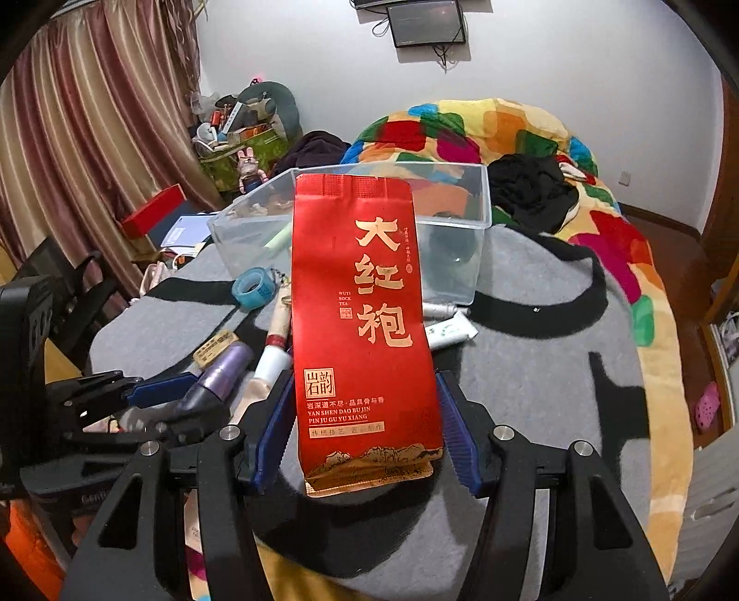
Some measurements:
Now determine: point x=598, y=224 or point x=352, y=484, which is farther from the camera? Point x=598, y=224
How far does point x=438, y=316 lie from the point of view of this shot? About 204 mm
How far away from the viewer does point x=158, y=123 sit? About 1164 mm
